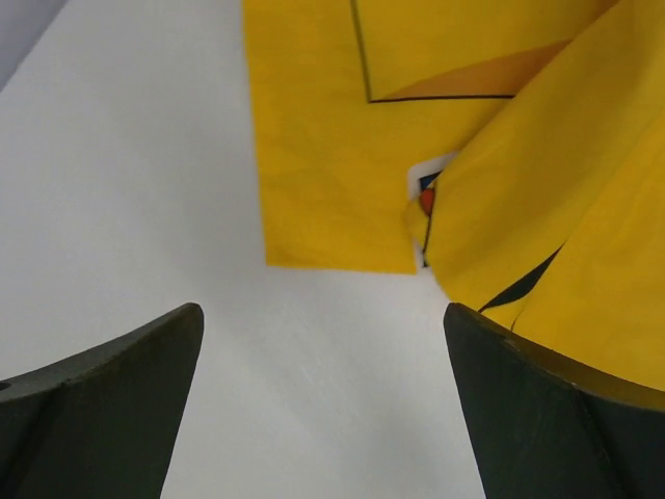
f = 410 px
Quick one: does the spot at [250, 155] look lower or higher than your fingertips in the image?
higher
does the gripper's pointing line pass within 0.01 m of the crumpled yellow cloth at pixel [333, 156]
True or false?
false
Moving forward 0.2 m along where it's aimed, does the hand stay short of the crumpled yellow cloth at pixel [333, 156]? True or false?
false
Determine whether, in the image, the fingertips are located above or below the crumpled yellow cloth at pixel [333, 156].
below
